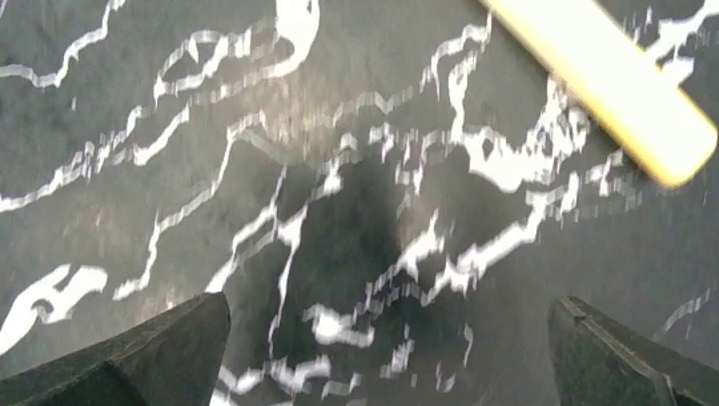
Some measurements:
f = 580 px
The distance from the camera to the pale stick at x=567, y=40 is 17.7 centimetres.
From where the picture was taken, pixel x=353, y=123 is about 19.0 centimetres away.
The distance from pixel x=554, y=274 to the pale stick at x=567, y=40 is 7.8 centimetres.
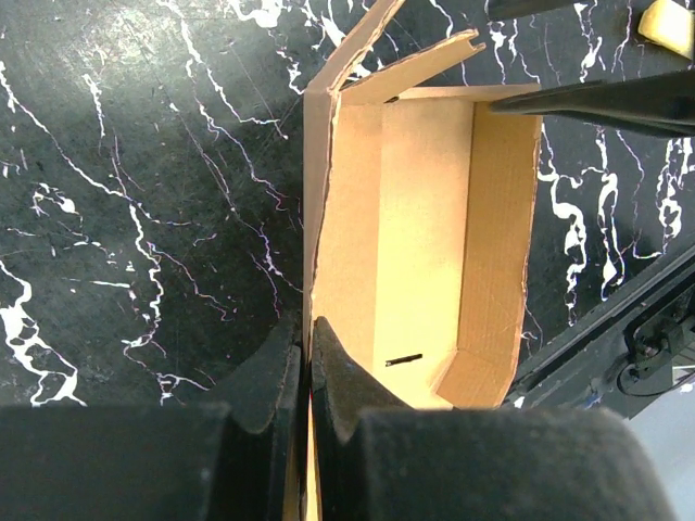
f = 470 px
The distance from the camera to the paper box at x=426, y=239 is 31.0 centimetres.
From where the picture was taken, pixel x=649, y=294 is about 44.7 centimetres away.
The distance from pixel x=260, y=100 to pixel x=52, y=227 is 11.9 centimetres.
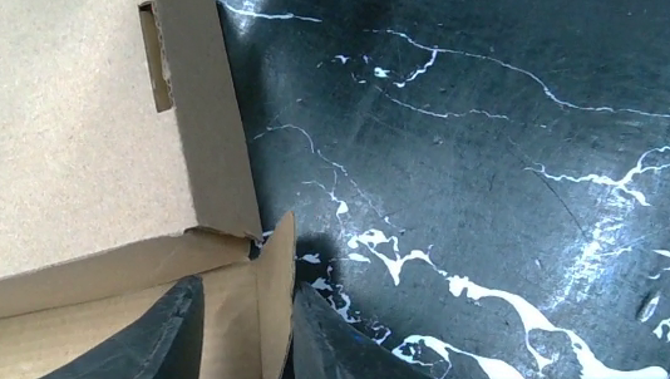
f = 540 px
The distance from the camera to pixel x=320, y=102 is 17.9 centimetres.
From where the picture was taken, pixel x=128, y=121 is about 13.0 centimetres away.
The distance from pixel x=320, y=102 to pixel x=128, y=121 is 6.8 centimetres.
